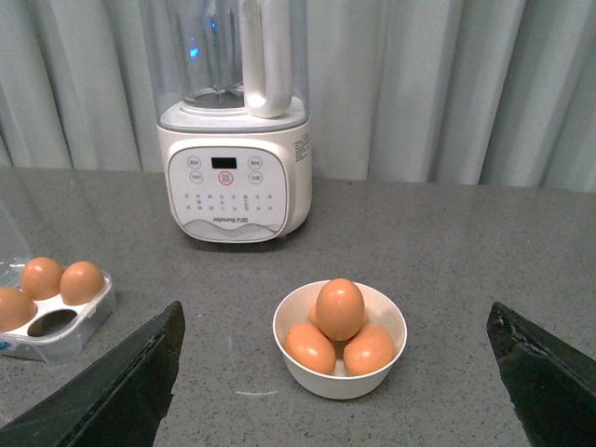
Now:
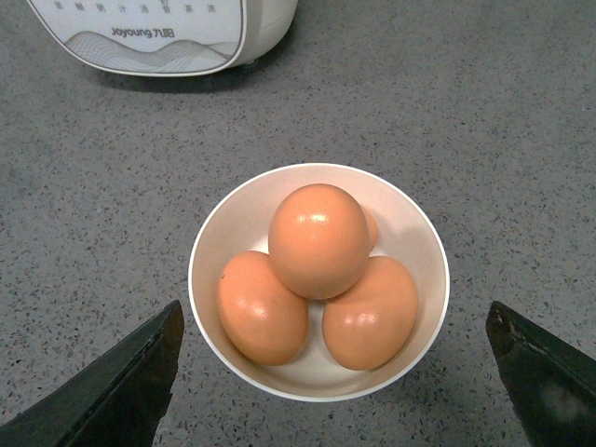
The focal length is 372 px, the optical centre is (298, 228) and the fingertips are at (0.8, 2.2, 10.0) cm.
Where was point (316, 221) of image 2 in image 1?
[340, 294]
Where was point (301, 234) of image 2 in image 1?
[333, 300]
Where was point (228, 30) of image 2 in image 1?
[277, 218]
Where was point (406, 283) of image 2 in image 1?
[384, 333]
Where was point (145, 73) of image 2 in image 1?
[225, 241]
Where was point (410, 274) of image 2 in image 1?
[386, 330]
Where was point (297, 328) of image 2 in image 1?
[330, 355]
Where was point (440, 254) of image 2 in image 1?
[401, 318]
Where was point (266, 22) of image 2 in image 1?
[296, 214]
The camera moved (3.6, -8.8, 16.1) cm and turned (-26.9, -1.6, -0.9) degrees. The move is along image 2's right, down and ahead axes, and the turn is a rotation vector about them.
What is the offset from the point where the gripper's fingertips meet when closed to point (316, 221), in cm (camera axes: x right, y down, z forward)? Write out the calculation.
Same point in image 1: (340, 294)
Lens distortion: small
Corrected for the turn = (340, 294) rotated by (26.9, 1.6, 0.9) degrees = (352, 116)
Disparity in y = 116 - 221 = -105 px
Pixels from centre = 116 - 228 = -112 px
Depth = (focal length × move down - pixels from centre × move ahead) / disparity = (372 × (-8.8) - (-112) × 16.1) / (-105) = (-3273.6 - (-1803.2)) / (-105) = -1470.4 / (-105) = 14.0 cm
Right of the camera = (x - centre x) × depth / focal length = (316 - 298) × 14.0 / 372 = 0.7 cm
Down from the camera = (y - centre y) × depth / focal length = (221 - 228) × 14.0 / 372 = -0.3 cm
Offset = (right, down, depth) - fingertips = (0.7, -0.3, 14.0) - (0.8, 2.2, 10.0) = (-0.1, -2.5, 4.0) cm
Between the fingers? no
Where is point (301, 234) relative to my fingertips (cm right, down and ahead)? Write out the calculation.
Same point in image 1: (333, 300)
Lens distortion: small
Corrected for the turn = (333, 300) rotated by (26.9, 1.6, 0.9) degrees = (345, 122)
Disparity in y = 122 - 234 = -112 px
Pixels from centre = 122 - 228 = -106 px
Depth = (focal length × move down - pixels from centre × move ahead) / disparity = (372 × (-8.8) - (-106) × 16.1) / (-112) = (-3273.6 - (-1706.6)) / (-112) = -1567 / (-112) = 14.0 cm
Right of the camera = (x - centre x) × depth / focal length = (301 - 298) × 14.0 / 372 = 0.1 cm
Down from the camera = (y - centre y) × depth / focal length = (234 - 228) × 14.0 / 372 = 0.2 cm
Offset = (right, down, depth) - fingertips = (0.1, 0.2, 14.0) - (0.8, 2.2, 10.0) = (-0.7, -2.0, 4.0) cm
Between the fingers? no
